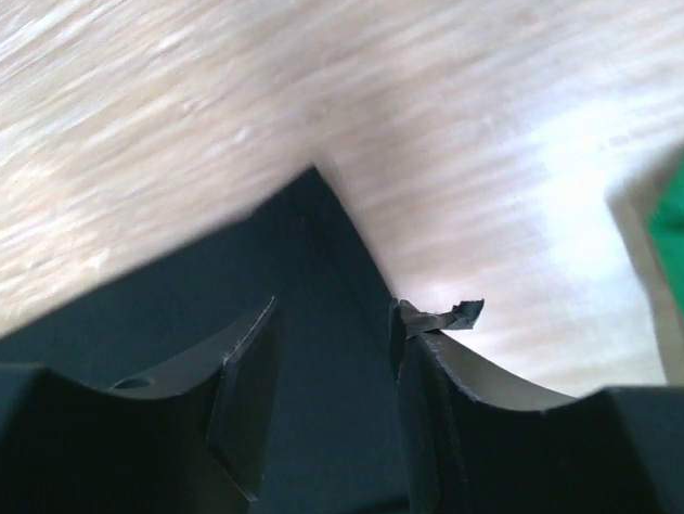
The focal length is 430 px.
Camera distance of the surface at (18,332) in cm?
22.1 cm
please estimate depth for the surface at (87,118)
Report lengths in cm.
16.9 cm
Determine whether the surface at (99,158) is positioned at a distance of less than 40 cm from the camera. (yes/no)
yes
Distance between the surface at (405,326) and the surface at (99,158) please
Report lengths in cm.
14.5 cm
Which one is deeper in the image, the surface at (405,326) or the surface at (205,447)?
the surface at (405,326)
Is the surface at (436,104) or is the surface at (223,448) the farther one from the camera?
the surface at (436,104)
